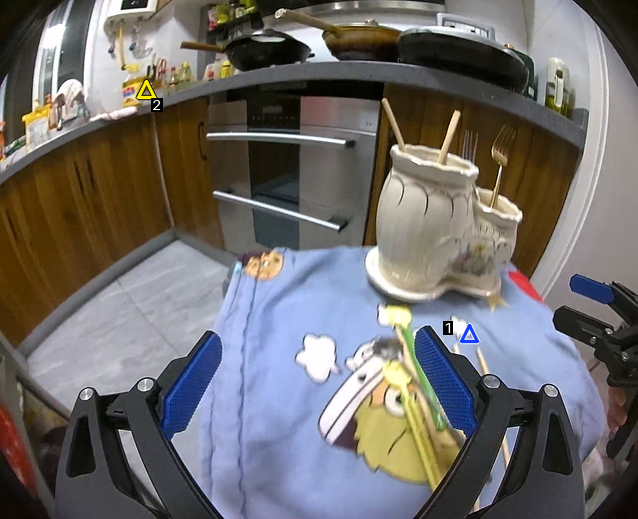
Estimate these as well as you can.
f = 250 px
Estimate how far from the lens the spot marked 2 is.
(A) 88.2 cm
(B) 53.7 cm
(A)
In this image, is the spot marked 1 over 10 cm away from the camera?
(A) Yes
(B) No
(A)
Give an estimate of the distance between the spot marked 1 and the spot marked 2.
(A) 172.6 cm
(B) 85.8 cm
(A)
